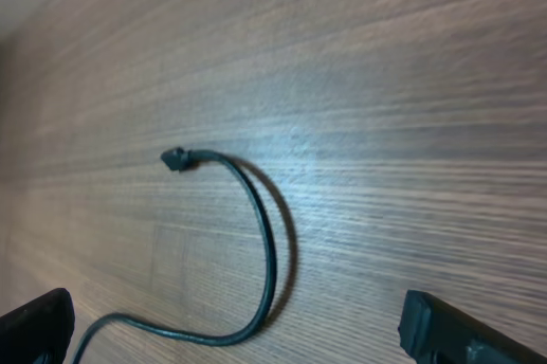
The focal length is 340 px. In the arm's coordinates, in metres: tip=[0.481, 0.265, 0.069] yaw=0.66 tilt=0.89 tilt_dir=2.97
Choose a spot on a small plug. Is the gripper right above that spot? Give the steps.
Small plug: pixel (176, 159)
Where the gripper would land: (355, 283)
Offset right in the image ≈ -0.124 m
Offset up in the image ≈ 0.076 m
Image right, in the arm's axes = (cos(yaw), sin(yaw)) = (cos(0.66), sin(0.66)) = (0.790, 0.613)
Image up, in the arm's axes = (-sin(yaw), cos(yaw)) = (-0.613, 0.790)
Move = offset right × image right + offset up × image up = -0.124 × (0.790, 0.613) + 0.076 × (-0.613, 0.790) = (-0.145, -0.016) m
Target = tip + move = (0.481, 0.265) + (-0.145, -0.016) = (0.336, 0.249) m
Distance to move = √((-0.145)² + (-0.016)²) = 0.146 m
Lined up (within 0.02 m)? 0.146 ≥ 0.02, so no
